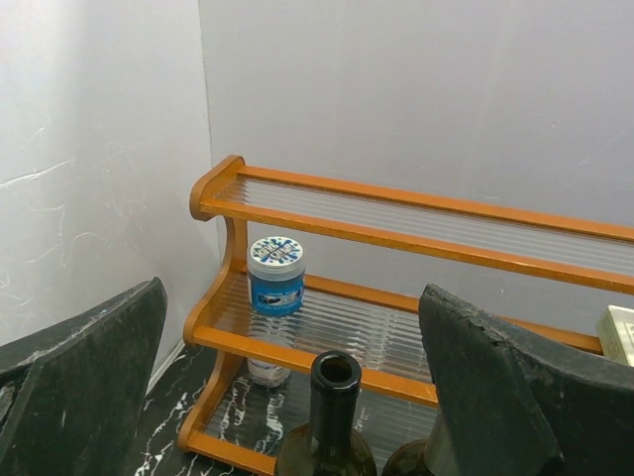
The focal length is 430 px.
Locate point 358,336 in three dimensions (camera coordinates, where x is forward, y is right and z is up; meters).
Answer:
(0.467, 0.044, -0.107)

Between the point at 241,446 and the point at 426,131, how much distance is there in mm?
459

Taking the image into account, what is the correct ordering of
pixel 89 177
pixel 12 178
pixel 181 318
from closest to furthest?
1. pixel 12 178
2. pixel 89 177
3. pixel 181 318

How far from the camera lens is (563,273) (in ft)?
1.12

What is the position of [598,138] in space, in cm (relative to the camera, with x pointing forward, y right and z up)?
(52.0, 33.3, 11.8)

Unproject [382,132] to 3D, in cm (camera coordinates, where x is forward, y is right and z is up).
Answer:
(58.5, 8.8, 14.2)

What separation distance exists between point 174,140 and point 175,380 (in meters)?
0.33

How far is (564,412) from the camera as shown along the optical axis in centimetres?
7.2

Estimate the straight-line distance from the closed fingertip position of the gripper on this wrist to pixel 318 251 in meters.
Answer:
0.56

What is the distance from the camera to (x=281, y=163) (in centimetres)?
64.6

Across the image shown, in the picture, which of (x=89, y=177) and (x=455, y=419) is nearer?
(x=455, y=419)

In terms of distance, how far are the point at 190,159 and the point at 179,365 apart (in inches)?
11.73

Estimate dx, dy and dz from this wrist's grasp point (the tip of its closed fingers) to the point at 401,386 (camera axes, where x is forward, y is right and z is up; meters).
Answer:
(0.251, 0.088, -0.118)

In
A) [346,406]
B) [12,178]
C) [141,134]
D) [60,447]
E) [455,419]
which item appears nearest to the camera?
[60,447]

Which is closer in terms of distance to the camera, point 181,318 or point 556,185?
point 556,185

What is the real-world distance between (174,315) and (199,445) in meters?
0.23

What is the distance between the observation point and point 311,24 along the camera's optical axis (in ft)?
1.79

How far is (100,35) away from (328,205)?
28.1 cm

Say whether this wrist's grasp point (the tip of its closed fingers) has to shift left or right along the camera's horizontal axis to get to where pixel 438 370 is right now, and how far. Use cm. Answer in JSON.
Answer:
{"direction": "right", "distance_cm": 4.7}

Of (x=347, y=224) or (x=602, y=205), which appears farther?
(x=602, y=205)

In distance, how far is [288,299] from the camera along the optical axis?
47.0cm

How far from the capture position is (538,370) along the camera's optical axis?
0.08m

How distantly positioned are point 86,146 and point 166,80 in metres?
0.15

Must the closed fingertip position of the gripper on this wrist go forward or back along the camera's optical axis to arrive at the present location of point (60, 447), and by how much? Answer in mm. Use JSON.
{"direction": "back", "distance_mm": 67}

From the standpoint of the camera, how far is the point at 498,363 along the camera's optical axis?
9.3 centimetres

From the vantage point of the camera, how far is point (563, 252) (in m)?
0.38

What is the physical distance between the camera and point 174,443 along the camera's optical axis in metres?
0.50
